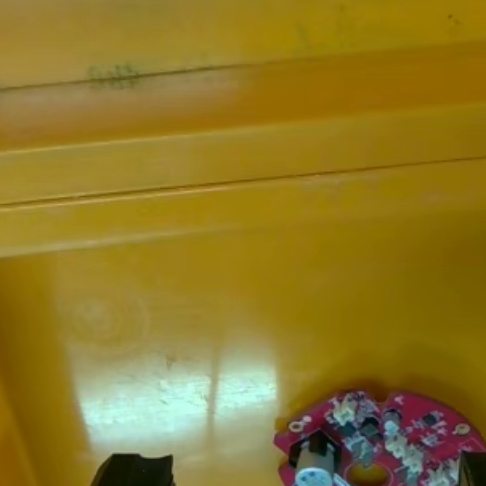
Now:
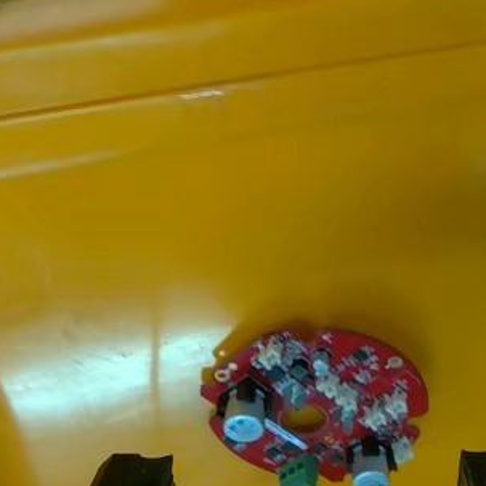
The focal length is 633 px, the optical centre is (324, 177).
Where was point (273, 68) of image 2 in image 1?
[386, 163]
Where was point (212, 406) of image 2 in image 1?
[284, 455]
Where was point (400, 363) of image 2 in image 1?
[467, 430]
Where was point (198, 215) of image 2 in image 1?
[288, 276]
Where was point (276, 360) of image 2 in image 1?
[350, 417]
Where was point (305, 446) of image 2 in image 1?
out of view
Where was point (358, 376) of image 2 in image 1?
[425, 439]
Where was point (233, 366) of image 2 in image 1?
[307, 419]
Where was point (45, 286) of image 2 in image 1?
[143, 330]
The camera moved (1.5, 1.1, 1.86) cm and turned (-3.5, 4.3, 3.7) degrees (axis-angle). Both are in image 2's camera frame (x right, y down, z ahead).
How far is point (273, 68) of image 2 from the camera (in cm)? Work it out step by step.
Match in image 1: (386, 163)
Lens distortion: small
Without the rotation = (386, 163) rotated by (3.5, -4.3, -3.7) degrees = (336, 122)
Shift in x = 336 - 273 = 63 px
Pixels from centre = 336 - 324 = 12 px
Depth = (focal length · move right - pixels from centre · move ahead) / shift = (633 · 1.5 - 12 · 1.86) / 63 = (949.5 - 22.32) / 63 = 927.18 / 63 = 14.7 cm
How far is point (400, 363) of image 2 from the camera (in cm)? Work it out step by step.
Match in image 1: (467, 430)
Lens distortion: small
Without the rotation = (467, 430) rotated by (3.5, -4.3, -3.7) degrees = (429, 375)
Shift in x = 429 - 400 = 29 px
Pixels from centre = 429 - 324 = 105 px
Depth = (focal length · move right - pixels from centre · move ahead) / shift = (633 · 1.5 - 105 · 1.86) / 29 = (949.5 - 195.3) / 29 = 754.2 / 29 = 26.0 cm
